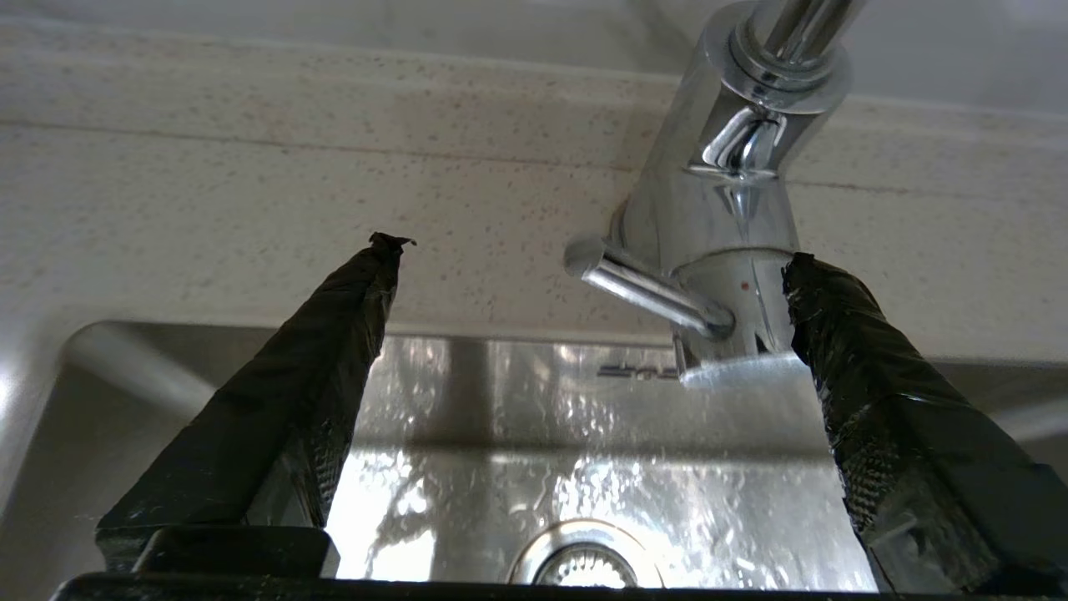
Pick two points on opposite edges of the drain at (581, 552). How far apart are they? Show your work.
Physical size ~ 8.9 cm
Opposite edges: (523, 551), (647, 555)
Apparent size = sqrt((647 - 523)**2 + (555 - 551)**2) = 124 px
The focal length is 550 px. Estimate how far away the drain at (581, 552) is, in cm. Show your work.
Depth = focal length * physical size / apparent size = 550 * 8.9 / 124 = 39.5 cm
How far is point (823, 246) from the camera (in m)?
0.281
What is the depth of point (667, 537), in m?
0.400
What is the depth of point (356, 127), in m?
0.269
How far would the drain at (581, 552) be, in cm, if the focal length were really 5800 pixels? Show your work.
Depth = focal length * physical size / apparent size = 5800 * 8.9 / 124 = 416.3 cm
